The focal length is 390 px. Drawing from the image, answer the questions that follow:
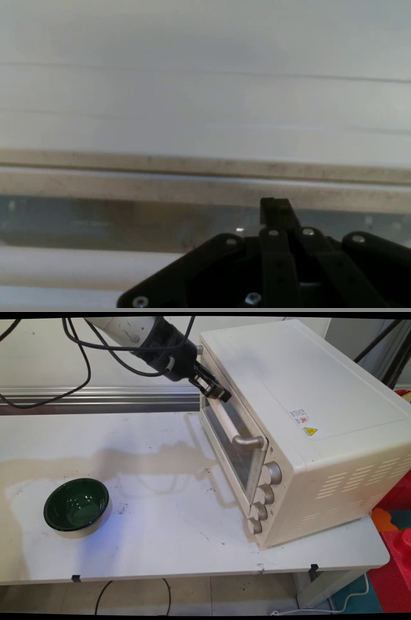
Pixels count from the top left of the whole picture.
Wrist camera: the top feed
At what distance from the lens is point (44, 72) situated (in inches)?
8.29

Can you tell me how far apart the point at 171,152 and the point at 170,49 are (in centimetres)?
6.8

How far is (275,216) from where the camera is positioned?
0.513 ft

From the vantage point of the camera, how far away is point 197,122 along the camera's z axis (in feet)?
0.65

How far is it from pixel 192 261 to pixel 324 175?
0.10 metres

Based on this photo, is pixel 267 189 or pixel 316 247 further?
pixel 267 189

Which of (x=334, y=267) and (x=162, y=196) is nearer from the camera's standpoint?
(x=334, y=267)

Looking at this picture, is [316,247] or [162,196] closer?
[316,247]

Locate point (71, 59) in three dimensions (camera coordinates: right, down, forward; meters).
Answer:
(-0.074, -0.052, 0.216)

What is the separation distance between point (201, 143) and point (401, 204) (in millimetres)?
115

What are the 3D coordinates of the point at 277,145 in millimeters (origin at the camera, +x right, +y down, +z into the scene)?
(35, -4, 193)

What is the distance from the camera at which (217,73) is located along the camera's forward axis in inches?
8.45

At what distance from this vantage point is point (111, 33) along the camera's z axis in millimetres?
226

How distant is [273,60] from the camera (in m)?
0.22

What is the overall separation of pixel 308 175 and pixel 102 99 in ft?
0.37

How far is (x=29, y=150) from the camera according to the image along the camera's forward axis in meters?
0.19

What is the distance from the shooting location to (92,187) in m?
0.21
